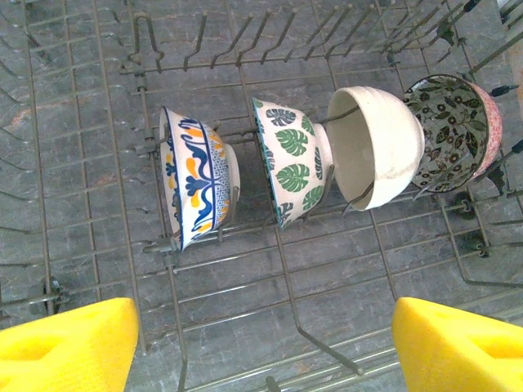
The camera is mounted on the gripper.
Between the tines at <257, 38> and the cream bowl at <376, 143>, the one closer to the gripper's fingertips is the cream bowl.
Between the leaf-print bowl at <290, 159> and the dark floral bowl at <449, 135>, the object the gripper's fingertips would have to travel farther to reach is the dark floral bowl.
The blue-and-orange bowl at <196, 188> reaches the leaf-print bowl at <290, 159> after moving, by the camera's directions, 68 millimeters right, 22 millimeters up and 13 millimeters forward.
